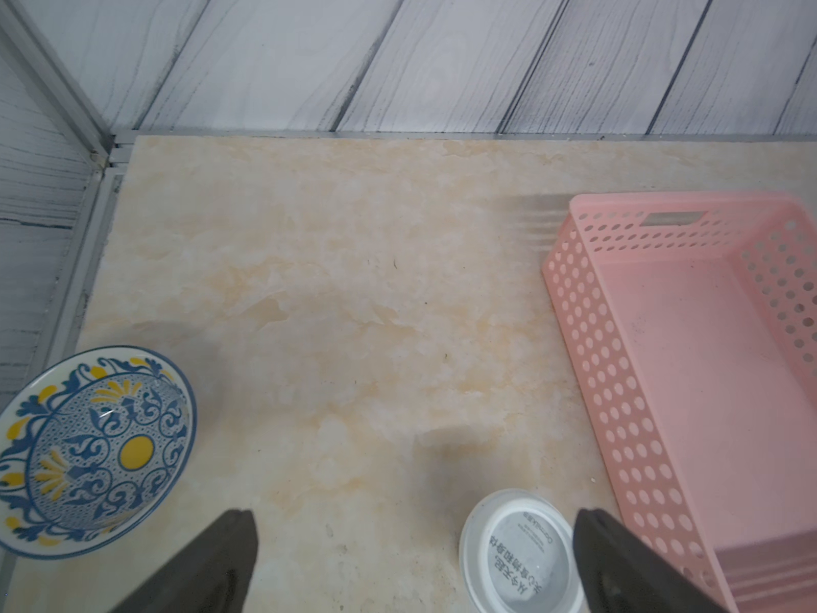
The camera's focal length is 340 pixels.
Determine how far the end effector tips are from the cup at 521,551. Measure in centimeters. Digits only.

14.7

